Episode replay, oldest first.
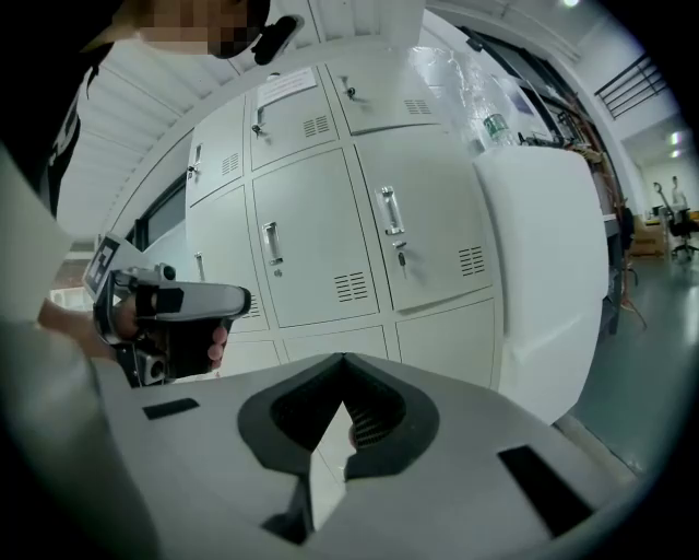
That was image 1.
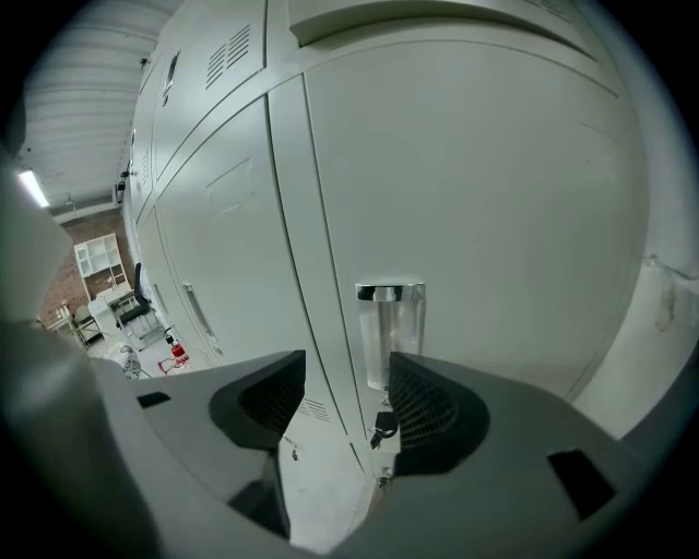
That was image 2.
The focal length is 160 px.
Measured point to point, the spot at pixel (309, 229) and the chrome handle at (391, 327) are 8.6 centimetres apart.
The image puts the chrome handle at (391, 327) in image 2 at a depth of 10.9 centimetres.
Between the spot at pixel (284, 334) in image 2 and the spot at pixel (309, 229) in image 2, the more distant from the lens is the spot at pixel (284, 334) in image 2.
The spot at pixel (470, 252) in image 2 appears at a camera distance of 7.9 centimetres.
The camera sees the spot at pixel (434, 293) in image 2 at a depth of 9.3 centimetres.
